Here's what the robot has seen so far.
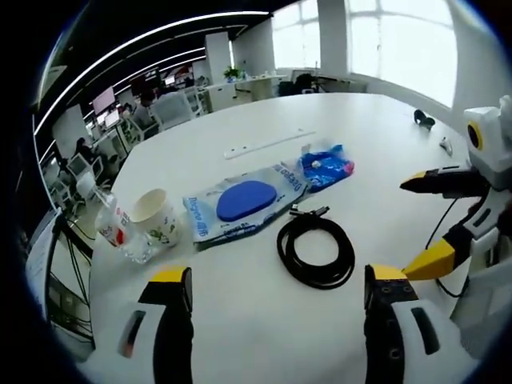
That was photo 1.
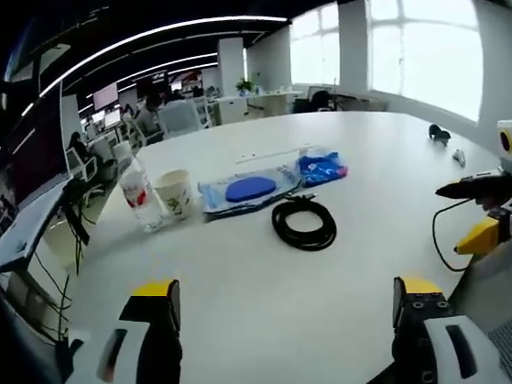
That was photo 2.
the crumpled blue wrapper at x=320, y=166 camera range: 45.1 centimeters.
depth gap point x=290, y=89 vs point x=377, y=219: 310.8 centimeters.
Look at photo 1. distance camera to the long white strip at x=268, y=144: 46.6 centimeters.
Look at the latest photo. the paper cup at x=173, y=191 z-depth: 32.9 centimeters.
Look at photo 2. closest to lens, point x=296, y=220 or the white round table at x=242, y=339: The white round table at x=242, y=339.
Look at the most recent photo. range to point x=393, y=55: 166.1 centimeters.
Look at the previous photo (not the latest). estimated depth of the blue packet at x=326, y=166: 33.5 centimeters.
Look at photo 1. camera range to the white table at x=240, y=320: 16.4 centimeters.
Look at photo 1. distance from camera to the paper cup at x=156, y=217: 19.5 centimeters.
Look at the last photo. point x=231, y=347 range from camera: 16.1 centimeters.
